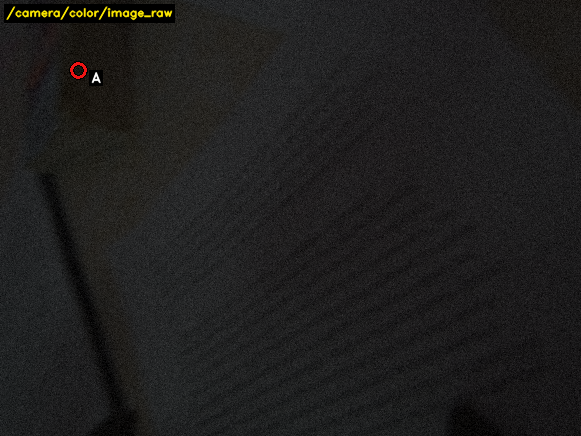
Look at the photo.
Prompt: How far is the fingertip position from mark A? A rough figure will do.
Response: roughly 20 cm

